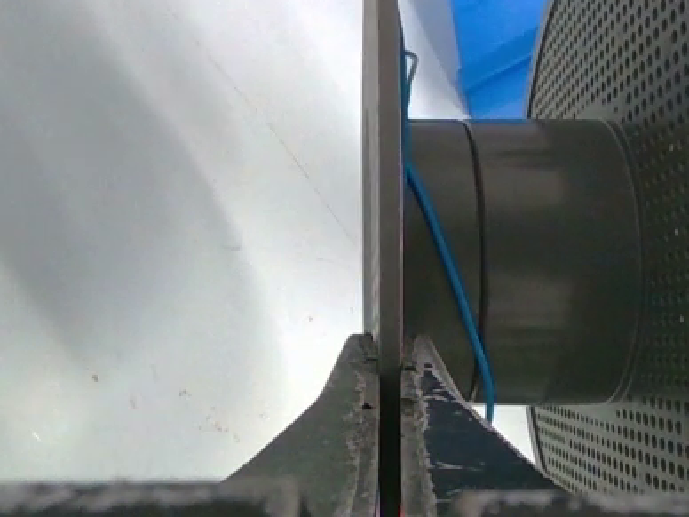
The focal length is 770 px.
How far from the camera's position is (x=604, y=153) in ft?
0.610

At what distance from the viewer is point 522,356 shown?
185 mm

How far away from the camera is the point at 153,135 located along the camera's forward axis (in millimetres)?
351

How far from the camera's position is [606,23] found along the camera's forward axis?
192 millimetres

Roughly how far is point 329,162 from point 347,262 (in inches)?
2.20

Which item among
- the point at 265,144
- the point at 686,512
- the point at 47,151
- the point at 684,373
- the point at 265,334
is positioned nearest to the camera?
the point at 686,512

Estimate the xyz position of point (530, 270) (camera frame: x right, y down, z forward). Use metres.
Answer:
(0.045, 0.003, 0.181)

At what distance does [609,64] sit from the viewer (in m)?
0.192

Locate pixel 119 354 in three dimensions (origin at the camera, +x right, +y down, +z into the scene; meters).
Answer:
(-0.089, 0.038, 0.313)

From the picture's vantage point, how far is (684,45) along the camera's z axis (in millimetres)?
152

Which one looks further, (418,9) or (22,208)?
(418,9)

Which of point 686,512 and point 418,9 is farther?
point 418,9

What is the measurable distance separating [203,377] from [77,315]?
0.195 feet

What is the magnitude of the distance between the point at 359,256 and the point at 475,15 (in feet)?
0.691

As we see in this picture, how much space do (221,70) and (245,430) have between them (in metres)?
0.177

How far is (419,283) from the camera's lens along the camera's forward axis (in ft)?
0.595

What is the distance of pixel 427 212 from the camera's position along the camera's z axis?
18.5 centimetres

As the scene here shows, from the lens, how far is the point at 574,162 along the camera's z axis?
0.187 m

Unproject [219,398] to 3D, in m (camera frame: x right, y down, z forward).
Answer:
(-0.054, 0.061, 0.338)

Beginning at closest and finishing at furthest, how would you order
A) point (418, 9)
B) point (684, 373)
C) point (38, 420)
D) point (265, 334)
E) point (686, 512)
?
1. point (686, 512)
2. point (684, 373)
3. point (38, 420)
4. point (265, 334)
5. point (418, 9)

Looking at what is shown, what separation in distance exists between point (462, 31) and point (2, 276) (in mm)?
355

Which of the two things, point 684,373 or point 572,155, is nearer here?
point 684,373

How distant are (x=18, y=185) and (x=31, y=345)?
0.063 meters
